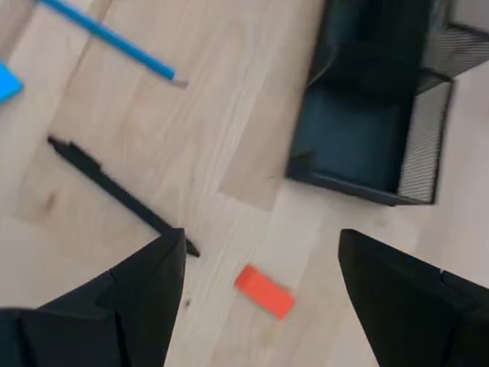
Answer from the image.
Operator: If every pixel's x is replaced by image width minus x, does the smooth black pen at (120, 196) then sit to the left or right of the block-shaped eraser at (265, 292)?
Robot: right
Operator: If a spotlight sweeping sideways lit the smooth black pen at (120, 196) first and then the block-shaped eraser at (265, 292), which way was it moving, right or left?
Robot: right
